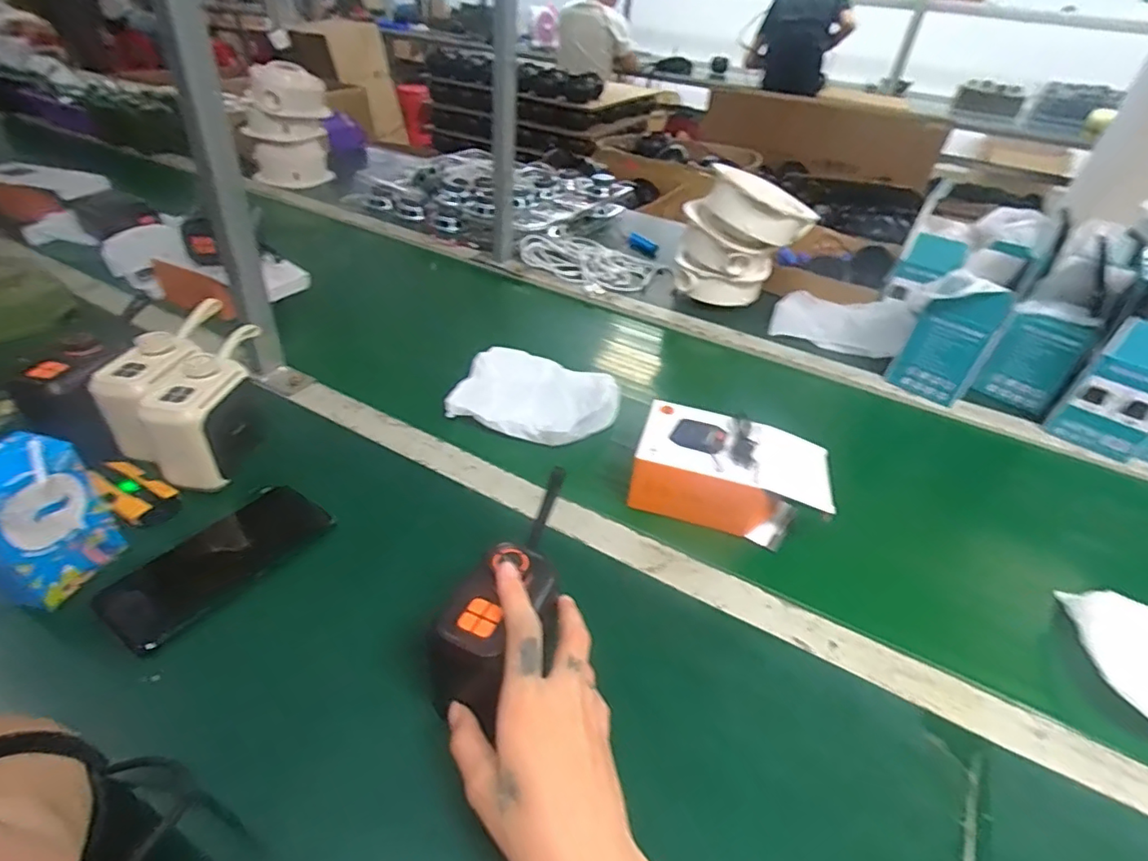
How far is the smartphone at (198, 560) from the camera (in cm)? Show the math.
Edge pixels: (111, 631), (306, 497)
Actual span parallel to the image plane ≈ 18.5 cm
Apparent span = √((306 - 111)² + (631 - 497)²) = 237 px
Focal length ≈ 560 px
Distance from the camera = focal length × actual span / apparent span = 560 × 18.5 / 237 = 43.7 cm
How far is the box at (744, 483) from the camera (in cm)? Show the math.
Edge pixels: (635, 449), (836, 510)
Actual span parallel to the image plane ≈ 19.9 cm
Apparent span = √((836 - 635)² + (510 - 449)²) = 210 px
Distance from the camera = focal length × actual span / apparent span = 560 × 19.9 / 210 = 53.1 cm
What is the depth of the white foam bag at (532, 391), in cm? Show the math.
Edge pixels: (461, 380), (614, 422)
Actual span parallel to the image plane ≈ 18.0 cm
Apparent span = √((614 - 461)² + (422 - 380)²) = 159 px
Distance from the camera = focal length × actual span / apparent span = 560 × 18.0 / 159 = 63.4 cm
